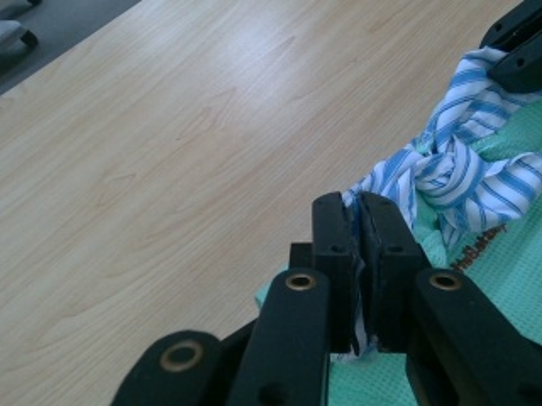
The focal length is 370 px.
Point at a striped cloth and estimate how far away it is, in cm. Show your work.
Position in the image: (481, 193)
Edge pixels: (430, 121), (530, 208)
Span in the image = sqrt((530 - 430)**2 + (208 - 121)**2) = 133 px
Actual span ~ 4.6 cm
Distance from the camera = focal length * actual span / span in the image = 370 * 4.6 / 133 = 12.8 cm
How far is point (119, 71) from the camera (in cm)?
31.9
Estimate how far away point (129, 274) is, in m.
0.216
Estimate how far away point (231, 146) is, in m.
0.256
